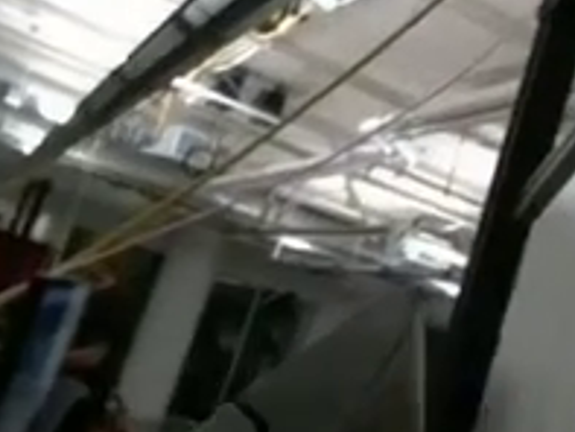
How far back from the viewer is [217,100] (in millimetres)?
4616

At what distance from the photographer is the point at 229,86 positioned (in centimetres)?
466.9

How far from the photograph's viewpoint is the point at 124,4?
392.7cm

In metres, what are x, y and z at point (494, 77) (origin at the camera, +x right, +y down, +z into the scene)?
(0.838, -0.565, 3.772)

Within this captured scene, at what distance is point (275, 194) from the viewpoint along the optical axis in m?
4.500

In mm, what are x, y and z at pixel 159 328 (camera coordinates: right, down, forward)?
(-517, 473, 4279)

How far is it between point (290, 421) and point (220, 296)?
4.277 m

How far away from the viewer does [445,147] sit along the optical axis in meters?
4.336

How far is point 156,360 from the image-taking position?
167.25 inches

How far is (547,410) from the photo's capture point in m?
3.763

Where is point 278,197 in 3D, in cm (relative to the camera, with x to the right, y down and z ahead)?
(-2.4, -9.0, 451.2)

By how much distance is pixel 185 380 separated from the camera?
422.9cm

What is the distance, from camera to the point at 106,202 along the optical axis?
15.553 feet
